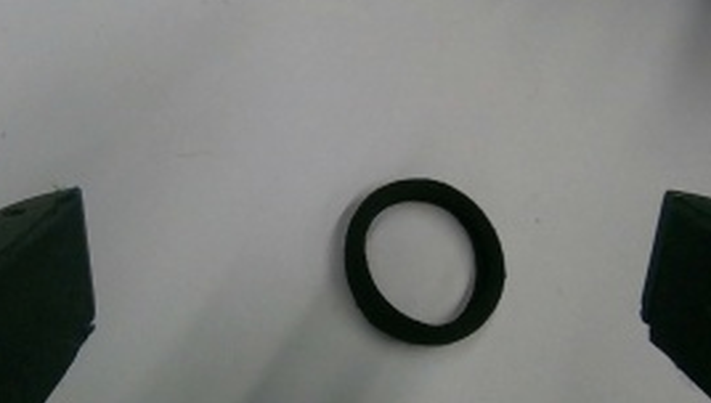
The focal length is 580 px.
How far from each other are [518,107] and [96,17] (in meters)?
0.144

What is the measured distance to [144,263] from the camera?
5.76 inches

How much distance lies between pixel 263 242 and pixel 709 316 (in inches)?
4.18

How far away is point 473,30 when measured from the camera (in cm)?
21.6

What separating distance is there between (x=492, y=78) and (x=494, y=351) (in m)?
0.097

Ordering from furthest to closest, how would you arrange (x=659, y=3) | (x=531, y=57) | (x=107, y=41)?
(x=659, y=3)
(x=531, y=57)
(x=107, y=41)

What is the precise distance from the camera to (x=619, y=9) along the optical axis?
24.7 centimetres

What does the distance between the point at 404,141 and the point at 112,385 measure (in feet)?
0.359

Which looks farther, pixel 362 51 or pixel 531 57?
pixel 531 57

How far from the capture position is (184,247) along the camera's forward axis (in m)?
0.151

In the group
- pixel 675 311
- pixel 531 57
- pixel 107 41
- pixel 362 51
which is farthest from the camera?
pixel 531 57

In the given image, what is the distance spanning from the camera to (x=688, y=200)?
0.284 ft

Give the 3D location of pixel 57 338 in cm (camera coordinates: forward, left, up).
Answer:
(7.9, 4.2, -1.9)

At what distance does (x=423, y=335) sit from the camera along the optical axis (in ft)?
0.518

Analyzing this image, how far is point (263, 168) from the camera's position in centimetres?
16.8

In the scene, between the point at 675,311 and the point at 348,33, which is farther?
the point at 348,33

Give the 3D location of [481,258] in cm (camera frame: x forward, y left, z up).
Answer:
(17.4, -3.7, -1.7)

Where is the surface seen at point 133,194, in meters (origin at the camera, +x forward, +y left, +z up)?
(0.153, 0.060, 0.002)

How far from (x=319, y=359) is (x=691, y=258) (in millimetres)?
93

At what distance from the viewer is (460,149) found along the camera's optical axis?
7.55 inches

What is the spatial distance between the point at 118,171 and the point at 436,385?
0.341 ft

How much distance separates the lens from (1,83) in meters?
0.153

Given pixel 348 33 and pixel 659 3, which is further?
pixel 659 3
